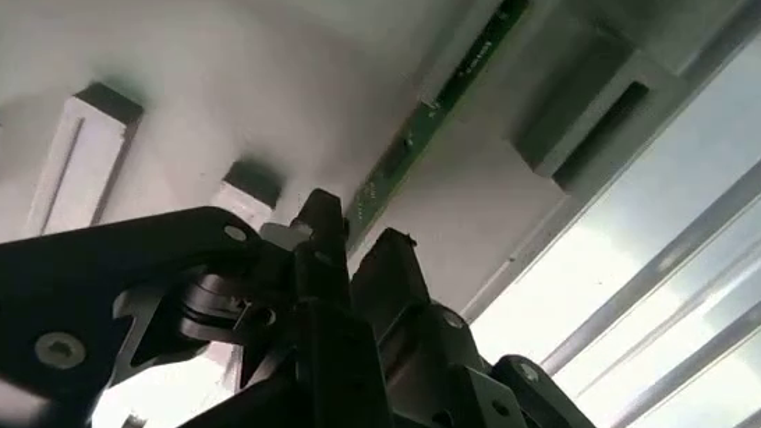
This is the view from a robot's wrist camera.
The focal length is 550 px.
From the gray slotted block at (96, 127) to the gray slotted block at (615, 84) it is 134 millimeters.
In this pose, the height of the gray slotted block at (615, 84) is 22 millimeters.
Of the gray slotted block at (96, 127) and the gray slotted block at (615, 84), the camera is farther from the gray slotted block at (96, 127).
